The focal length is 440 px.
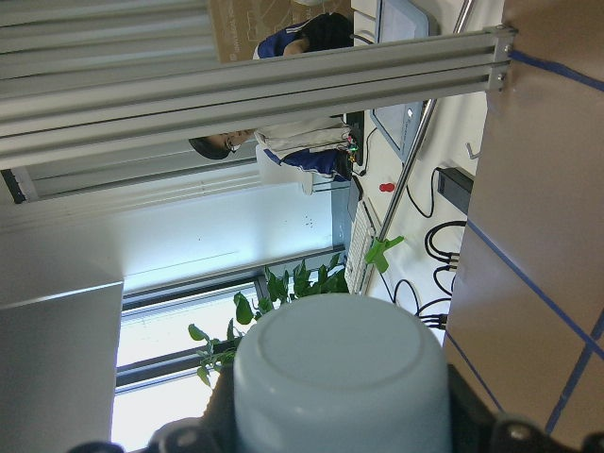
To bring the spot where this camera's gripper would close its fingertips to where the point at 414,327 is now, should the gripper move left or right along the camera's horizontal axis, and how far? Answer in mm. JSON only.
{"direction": "right", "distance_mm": 20}

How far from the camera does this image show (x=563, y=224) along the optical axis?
1.540ft

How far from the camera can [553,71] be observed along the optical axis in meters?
0.437

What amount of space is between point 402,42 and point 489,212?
0.868 ft

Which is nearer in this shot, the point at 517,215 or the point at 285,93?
the point at 285,93

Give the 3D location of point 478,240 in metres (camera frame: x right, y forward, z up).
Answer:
(0.248, 0.631, -0.023)

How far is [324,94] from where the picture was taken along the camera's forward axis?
17.72 inches

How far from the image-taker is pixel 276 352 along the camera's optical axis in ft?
0.380

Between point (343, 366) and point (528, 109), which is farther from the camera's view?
point (528, 109)

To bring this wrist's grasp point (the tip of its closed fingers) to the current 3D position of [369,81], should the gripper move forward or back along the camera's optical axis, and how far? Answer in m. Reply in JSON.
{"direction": "forward", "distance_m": 0.297}

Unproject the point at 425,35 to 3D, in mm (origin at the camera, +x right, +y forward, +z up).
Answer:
(197, 728, 315)

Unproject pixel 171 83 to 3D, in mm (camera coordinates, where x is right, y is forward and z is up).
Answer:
(-128, 411, 133)

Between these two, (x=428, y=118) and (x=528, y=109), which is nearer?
(x=528, y=109)

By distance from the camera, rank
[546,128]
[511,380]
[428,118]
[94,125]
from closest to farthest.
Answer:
[94,125] < [546,128] < [511,380] < [428,118]

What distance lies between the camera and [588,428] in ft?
1.623

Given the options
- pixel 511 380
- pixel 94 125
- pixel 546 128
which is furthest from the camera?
pixel 511 380

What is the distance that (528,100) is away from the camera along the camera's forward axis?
478 millimetres

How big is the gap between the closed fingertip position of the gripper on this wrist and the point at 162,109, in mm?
343

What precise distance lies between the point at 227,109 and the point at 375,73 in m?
0.156

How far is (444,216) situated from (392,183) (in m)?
0.224

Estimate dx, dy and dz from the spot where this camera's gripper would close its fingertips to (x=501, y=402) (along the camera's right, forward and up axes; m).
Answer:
(0.285, 0.502, -0.211)

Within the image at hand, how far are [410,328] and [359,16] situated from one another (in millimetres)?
1080

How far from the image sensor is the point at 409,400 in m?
0.101

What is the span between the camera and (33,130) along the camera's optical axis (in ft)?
1.316

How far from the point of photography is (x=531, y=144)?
0.490 metres

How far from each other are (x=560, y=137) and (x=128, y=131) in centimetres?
43.5

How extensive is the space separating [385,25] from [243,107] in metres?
0.553
